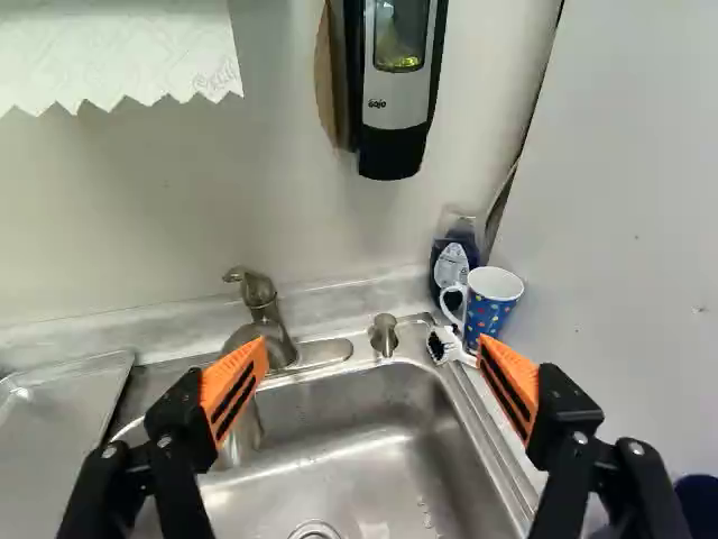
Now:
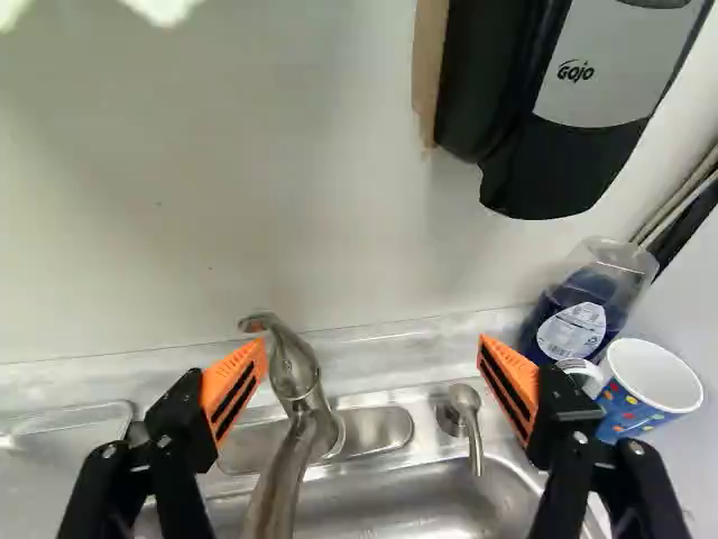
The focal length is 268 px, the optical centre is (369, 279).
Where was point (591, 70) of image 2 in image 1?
[384, 102]
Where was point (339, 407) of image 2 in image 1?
[299, 341]
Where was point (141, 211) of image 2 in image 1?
[154, 191]
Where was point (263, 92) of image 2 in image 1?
[231, 117]
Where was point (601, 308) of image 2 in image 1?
[460, 245]
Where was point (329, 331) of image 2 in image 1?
[290, 284]
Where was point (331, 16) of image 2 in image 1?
[267, 77]
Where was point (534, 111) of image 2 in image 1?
[363, 122]
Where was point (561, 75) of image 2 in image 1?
[370, 105]
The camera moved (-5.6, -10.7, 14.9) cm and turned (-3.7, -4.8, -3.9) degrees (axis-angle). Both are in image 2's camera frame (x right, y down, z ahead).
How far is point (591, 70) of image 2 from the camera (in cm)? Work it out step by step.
In image 1: (384, 102)
Lens distortion: too large to triangulate
Estimated depth ≈ 13.1 cm
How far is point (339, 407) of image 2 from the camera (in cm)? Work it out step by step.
In image 1: (299, 341)
Lens distortion: small
Without the rotation = (299, 341) rotated by (3.7, 4.8, 3.9) degrees = (320, 318)
Shift in y = 318 - 407 = -89 px
Pixels from centre = 318 - 279 = 39 px
Depth = (focal length · move down - pixels from centre · move ahead) / shift = (268 · (-10.7) - 39 · 14.9) / (-89) = (-2867.6 - 581.1) / (-89) = -3448.7 / (-89) = 38.7 cm
